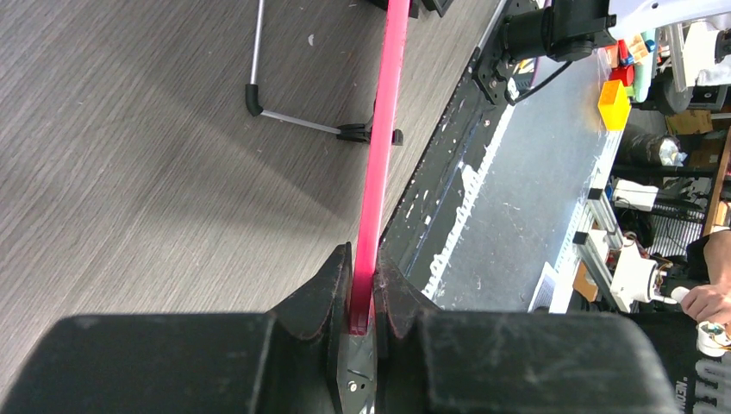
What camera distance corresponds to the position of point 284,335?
3.5 cm

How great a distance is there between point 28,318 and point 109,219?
0.249 feet

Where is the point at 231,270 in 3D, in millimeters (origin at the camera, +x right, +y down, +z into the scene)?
(-115, 52, 320)

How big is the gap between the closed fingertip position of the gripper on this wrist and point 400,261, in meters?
0.31

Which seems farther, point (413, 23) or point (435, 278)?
point (435, 278)

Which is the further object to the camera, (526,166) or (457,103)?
(526,166)

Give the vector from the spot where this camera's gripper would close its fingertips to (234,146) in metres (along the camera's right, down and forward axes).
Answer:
(-0.107, -0.071, 0.160)

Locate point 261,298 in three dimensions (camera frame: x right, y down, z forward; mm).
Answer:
(-95, 82, 341)

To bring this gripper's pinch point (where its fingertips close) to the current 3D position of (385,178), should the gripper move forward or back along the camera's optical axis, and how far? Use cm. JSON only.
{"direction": "back", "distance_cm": 3.6}

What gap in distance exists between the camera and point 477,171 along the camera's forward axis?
54.3cm

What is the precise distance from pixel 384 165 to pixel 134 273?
0.24m

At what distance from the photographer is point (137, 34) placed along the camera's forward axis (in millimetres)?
257

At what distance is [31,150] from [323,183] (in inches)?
8.64

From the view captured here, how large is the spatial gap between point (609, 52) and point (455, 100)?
58.9 cm

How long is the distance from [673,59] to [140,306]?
5.239 feet

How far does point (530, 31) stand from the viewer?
50.2cm

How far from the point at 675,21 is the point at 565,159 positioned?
368 millimetres

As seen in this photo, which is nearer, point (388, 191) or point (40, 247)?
point (40, 247)

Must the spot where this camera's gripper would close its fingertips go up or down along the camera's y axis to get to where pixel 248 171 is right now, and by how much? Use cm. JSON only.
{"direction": "up", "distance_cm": 5.1}

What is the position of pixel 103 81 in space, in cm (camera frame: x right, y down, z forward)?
(-17.6, -8.6, 24.8)

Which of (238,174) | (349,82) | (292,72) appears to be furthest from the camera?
(349,82)

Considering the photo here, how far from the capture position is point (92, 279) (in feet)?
0.84

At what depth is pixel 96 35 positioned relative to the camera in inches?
9.57

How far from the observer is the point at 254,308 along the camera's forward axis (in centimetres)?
33.8

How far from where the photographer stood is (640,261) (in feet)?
3.19

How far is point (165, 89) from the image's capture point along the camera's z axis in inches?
10.72

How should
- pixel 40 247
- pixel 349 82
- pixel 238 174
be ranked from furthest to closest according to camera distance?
pixel 349 82, pixel 238 174, pixel 40 247
